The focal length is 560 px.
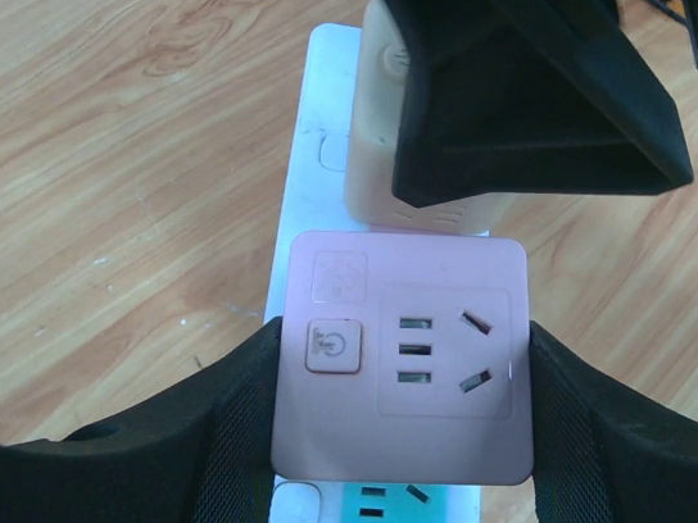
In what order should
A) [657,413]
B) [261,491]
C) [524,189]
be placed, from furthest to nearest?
1. [524,189]
2. [261,491]
3. [657,413]

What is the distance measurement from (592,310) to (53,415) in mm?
214

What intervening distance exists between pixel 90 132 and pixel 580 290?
0.219m

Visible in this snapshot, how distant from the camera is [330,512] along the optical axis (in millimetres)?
172

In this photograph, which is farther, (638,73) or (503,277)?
(503,277)

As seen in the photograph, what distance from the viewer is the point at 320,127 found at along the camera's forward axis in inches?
8.39

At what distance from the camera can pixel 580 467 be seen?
91 mm

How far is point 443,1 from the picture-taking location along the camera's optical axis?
3.10 inches

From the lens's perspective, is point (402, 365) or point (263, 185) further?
point (263, 185)

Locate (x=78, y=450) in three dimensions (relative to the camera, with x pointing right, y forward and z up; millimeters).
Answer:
(-30, 66, -21)

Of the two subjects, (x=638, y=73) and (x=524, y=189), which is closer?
(x=638, y=73)

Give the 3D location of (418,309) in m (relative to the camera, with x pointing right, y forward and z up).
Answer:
(0.017, 0.129, -0.011)

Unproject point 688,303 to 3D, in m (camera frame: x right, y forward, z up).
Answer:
(0.153, 0.234, -0.019)

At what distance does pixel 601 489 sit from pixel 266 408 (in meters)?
0.068

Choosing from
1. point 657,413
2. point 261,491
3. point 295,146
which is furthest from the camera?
point 295,146

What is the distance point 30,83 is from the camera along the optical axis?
24.7 cm

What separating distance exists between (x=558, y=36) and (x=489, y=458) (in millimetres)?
87

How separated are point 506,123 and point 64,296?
0.590 feet

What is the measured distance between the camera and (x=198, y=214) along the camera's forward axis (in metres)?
0.234

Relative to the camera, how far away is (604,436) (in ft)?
0.260

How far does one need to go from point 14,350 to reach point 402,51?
173 mm

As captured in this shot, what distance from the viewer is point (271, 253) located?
23.1 centimetres

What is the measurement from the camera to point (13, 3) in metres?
0.259
